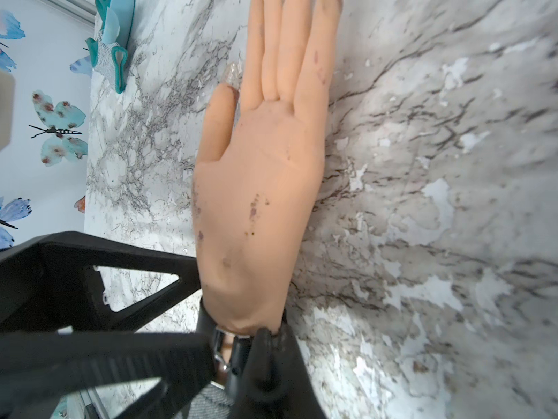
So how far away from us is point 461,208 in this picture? Approx. 0.091 meters.
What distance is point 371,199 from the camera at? Approx. 0.111 meters.
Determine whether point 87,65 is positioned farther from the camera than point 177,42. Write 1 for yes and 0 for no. 1
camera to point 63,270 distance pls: Approx. 0.100 meters.
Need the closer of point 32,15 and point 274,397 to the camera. Point 274,397.
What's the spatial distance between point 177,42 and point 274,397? Approx. 0.299 meters.
